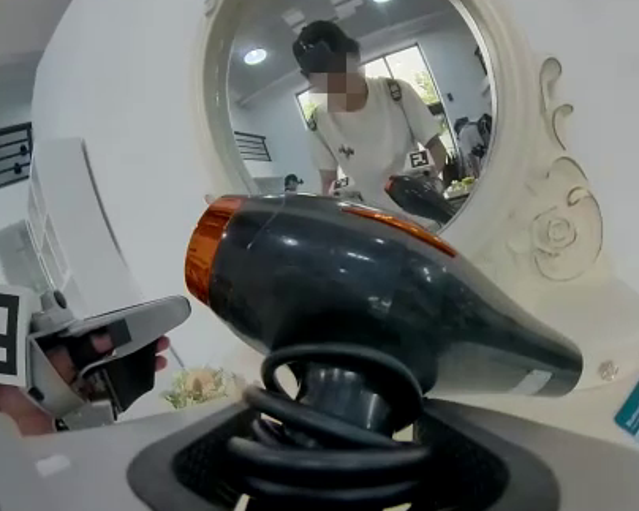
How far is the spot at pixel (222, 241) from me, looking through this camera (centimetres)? 9.3
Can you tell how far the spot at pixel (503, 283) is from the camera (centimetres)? 30.9
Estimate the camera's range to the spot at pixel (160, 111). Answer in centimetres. 46.0
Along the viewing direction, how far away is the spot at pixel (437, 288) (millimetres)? 80
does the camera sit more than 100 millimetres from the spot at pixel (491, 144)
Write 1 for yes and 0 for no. 1
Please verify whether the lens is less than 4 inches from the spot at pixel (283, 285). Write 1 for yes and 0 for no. 1
